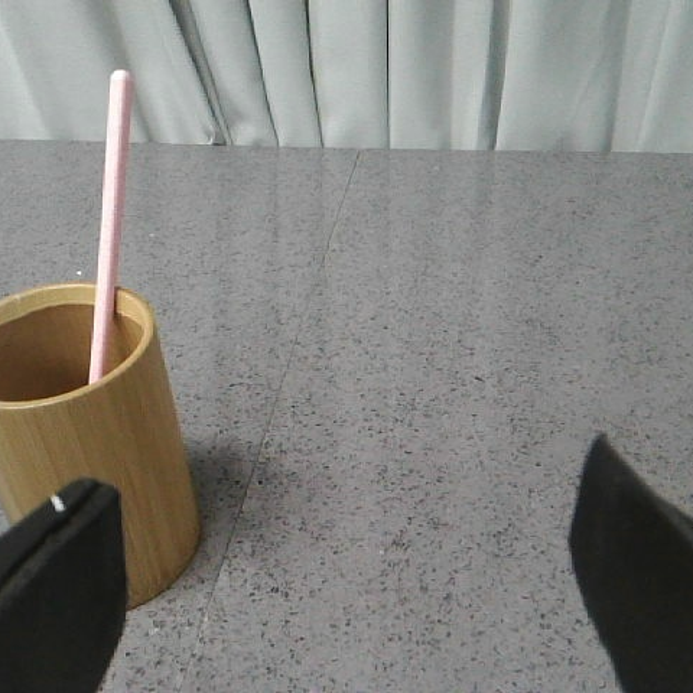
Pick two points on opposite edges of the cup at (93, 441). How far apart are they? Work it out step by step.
Physical size ~ 14.9 cm
Opposite edges: (21, 293), (164, 588)
Size in pixels = sqrt((164 - 21)**2 + (588 - 293)**2) = 328 px
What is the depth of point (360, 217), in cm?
62.6
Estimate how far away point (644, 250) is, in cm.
55.8
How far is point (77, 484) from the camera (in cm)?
11.0
